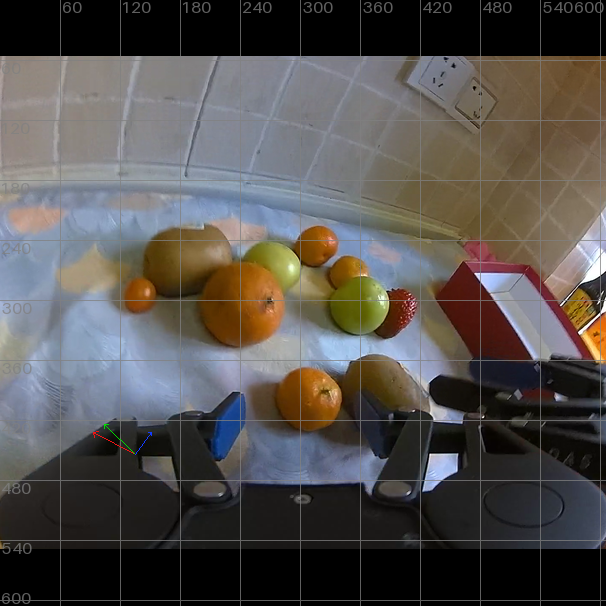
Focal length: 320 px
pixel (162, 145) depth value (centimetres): 27
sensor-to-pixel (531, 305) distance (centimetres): 43
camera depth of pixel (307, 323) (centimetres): 25
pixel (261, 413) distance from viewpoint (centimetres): 18
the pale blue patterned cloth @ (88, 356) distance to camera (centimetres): 15
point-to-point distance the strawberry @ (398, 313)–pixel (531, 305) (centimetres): 33
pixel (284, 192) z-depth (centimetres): 37
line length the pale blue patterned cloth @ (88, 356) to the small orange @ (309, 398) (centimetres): 13
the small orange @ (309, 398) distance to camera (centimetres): 17
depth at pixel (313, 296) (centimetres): 28
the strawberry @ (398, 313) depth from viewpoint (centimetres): 27
